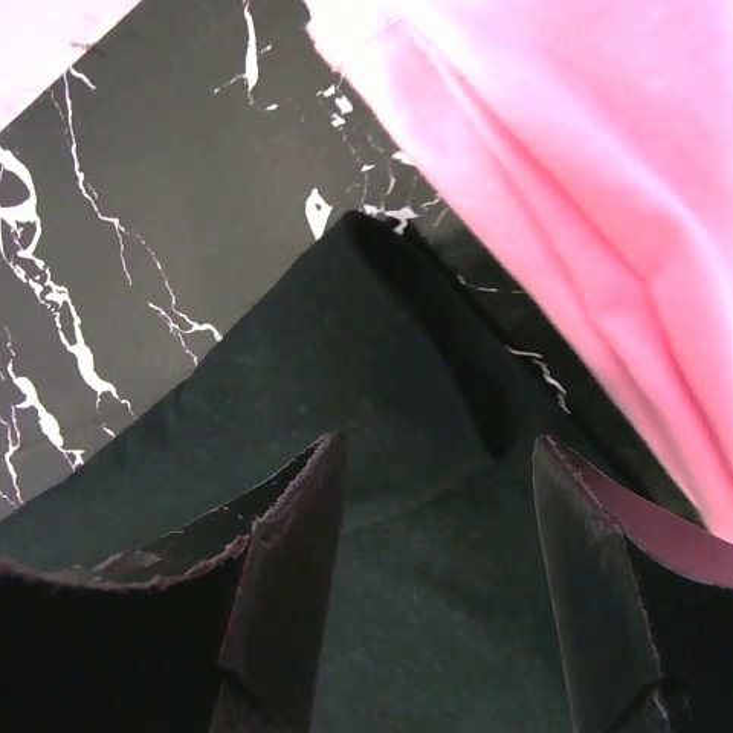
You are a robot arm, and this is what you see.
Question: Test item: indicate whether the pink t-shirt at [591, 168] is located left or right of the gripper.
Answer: Right.

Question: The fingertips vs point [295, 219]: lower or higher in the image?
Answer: Lower.

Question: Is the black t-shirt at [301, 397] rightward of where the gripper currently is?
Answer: No.

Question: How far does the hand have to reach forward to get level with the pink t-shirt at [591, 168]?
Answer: 2.9cm.

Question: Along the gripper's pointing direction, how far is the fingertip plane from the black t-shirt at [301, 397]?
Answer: 2.7cm.

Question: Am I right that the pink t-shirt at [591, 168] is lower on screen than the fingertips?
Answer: No.

